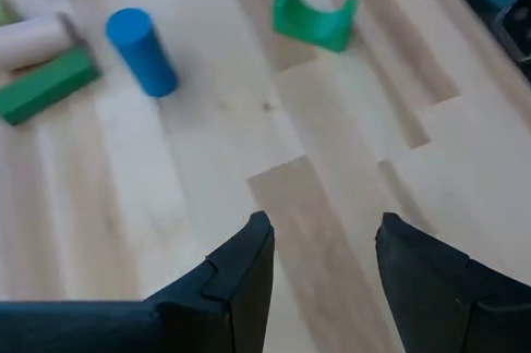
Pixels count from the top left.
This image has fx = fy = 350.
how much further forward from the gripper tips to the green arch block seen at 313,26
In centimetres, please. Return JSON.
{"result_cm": 21.0}
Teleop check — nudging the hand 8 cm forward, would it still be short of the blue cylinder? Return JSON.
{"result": true}
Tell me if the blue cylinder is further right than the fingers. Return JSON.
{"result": false}
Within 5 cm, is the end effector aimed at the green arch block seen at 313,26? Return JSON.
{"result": false}
